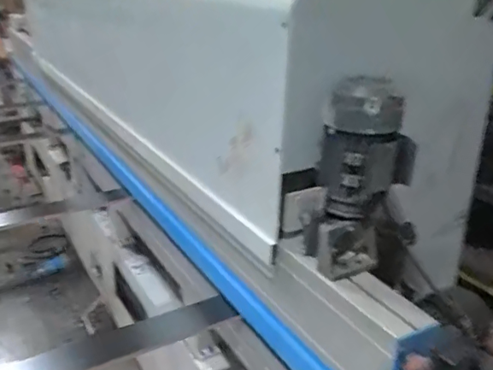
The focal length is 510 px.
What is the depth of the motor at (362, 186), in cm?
81.2
